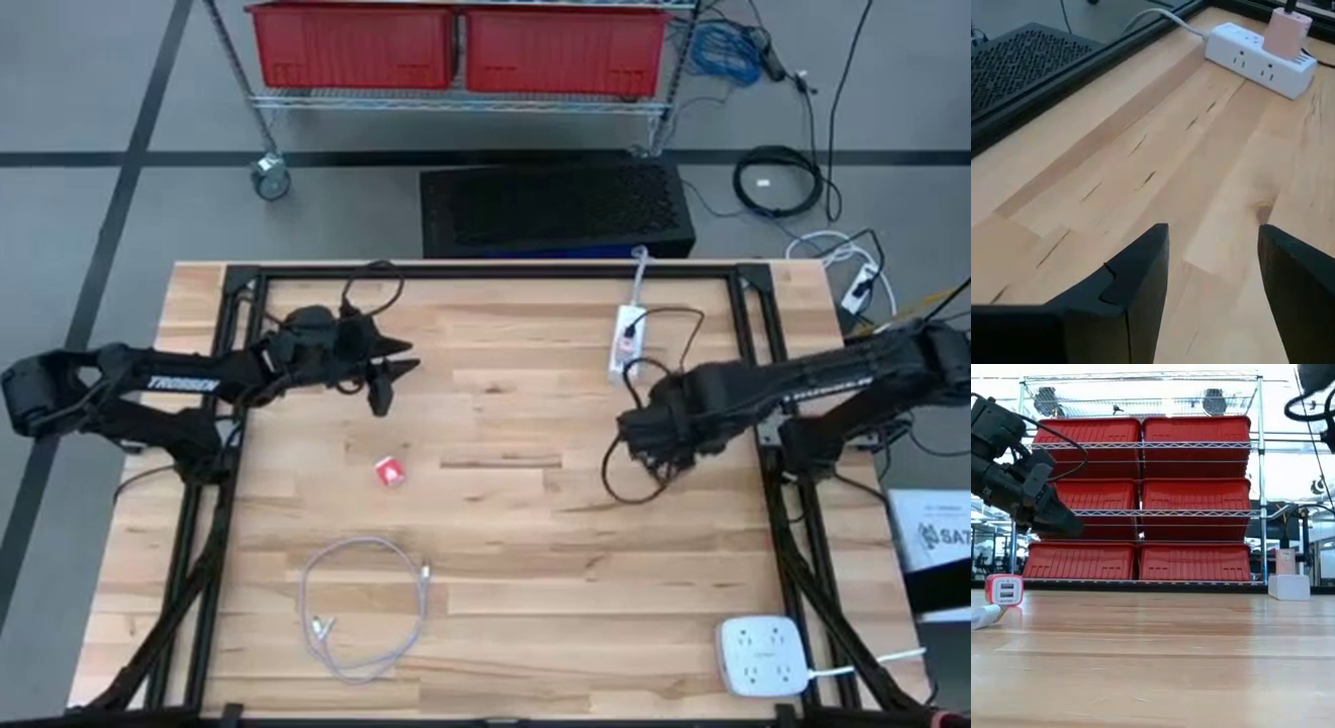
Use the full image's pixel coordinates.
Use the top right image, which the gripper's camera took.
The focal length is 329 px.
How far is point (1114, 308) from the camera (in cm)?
5.5
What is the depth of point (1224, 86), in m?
0.40
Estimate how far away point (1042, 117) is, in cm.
30.8
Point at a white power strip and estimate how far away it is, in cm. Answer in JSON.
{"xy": [1259, 55], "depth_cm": 38.7}
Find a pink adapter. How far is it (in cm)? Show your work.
Location: (1290, 35)
Opposite edges: (1268, 27), (1302, 40)
Size in pixels = √((1302 - 1268)² + (40 - 27)²) = 36 px
Actual size ≈ 4.2 cm
Depth = focal length × actual size / size in pixels = 329 × 4.2 / 36 = 38.4 cm
